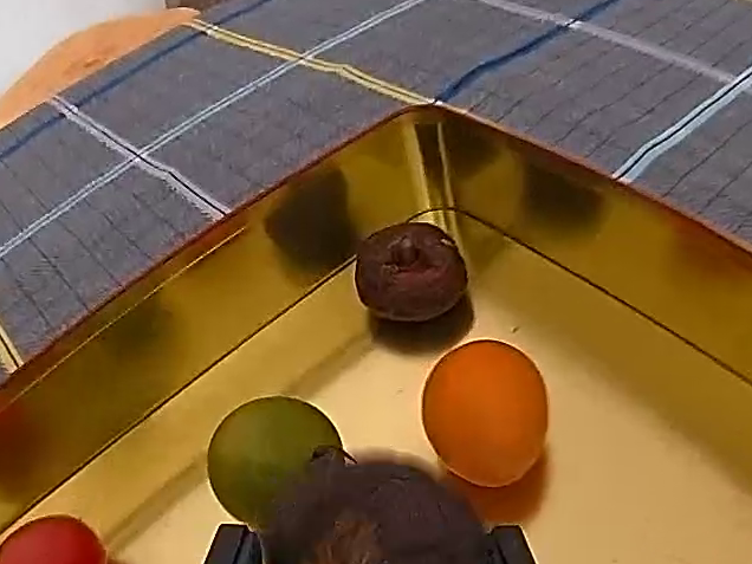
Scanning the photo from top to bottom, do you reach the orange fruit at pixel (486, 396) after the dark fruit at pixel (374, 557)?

No

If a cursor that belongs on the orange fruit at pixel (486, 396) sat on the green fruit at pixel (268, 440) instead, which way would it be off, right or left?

Left

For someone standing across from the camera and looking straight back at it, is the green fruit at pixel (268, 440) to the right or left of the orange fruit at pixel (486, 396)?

Right

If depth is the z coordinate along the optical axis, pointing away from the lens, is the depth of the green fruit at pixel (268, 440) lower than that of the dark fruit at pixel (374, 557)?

No

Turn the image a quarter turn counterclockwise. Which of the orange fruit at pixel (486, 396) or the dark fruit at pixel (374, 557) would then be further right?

The dark fruit

